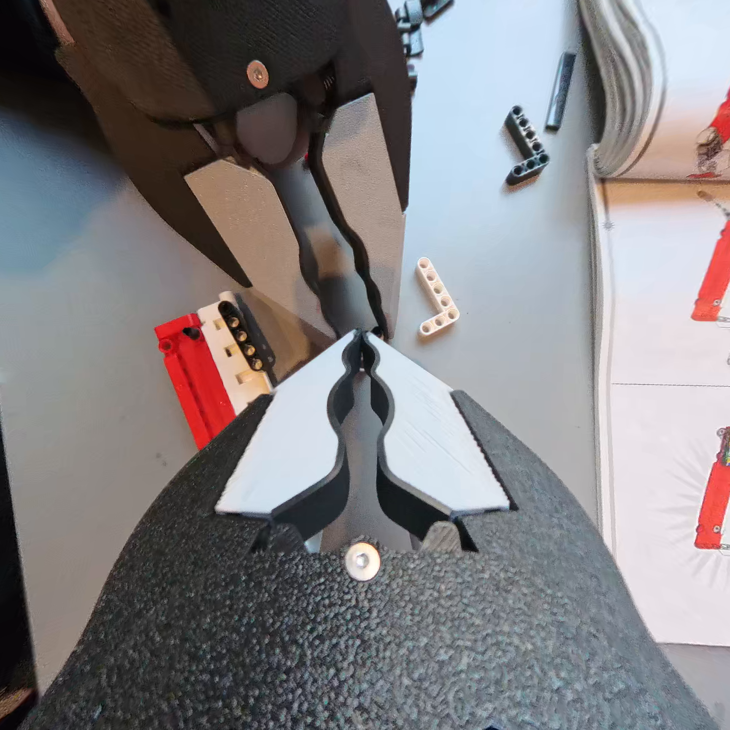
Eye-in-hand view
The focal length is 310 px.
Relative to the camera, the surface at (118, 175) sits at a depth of 7.1 inches.
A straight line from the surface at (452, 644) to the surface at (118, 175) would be 10.1 inches long.
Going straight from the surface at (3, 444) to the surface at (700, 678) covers 15.8 inches.
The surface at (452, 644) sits 1.7 inches from the camera.
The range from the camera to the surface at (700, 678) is 6.3 inches.
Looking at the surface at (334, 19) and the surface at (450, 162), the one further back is the surface at (450, 162).
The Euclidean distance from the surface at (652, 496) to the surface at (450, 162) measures 8.6 inches.
